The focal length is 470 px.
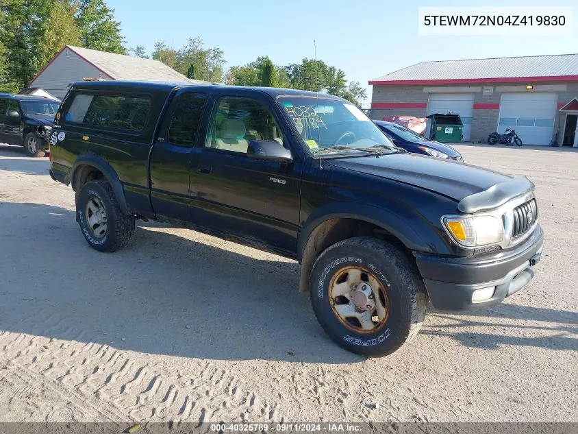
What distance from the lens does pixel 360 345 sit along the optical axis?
3515mm

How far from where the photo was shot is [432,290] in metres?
3.19

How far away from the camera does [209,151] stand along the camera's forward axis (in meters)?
4.50

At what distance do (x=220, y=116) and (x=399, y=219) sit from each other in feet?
7.15

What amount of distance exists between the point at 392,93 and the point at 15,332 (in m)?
39.3

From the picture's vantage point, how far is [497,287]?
128 inches

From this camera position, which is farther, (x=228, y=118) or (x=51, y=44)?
(x=51, y=44)

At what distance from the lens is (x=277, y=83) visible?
48.8m

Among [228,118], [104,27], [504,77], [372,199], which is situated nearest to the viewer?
[372,199]

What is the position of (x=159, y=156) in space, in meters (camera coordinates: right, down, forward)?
(-1.35, -0.63, 4.89)

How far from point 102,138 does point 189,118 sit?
1427mm

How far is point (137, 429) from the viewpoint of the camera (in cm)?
268

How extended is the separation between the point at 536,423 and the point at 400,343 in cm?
94

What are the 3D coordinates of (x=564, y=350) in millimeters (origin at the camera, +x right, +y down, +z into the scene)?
(2193, 1057, 3713)

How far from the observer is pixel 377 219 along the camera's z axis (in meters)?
3.34

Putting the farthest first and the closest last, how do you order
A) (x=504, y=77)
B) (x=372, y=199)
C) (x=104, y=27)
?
(x=104, y=27) → (x=504, y=77) → (x=372, y=199)

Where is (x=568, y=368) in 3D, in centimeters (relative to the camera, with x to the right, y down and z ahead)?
(206, 112, 344)

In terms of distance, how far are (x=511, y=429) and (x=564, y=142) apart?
3633 centimetres

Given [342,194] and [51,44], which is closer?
[342,194]

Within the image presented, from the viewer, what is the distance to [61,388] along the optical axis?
120 inches

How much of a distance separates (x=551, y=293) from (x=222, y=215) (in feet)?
11.4

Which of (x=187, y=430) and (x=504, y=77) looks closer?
(x=187, y=430)

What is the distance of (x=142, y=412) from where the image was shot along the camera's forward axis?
2.84 m
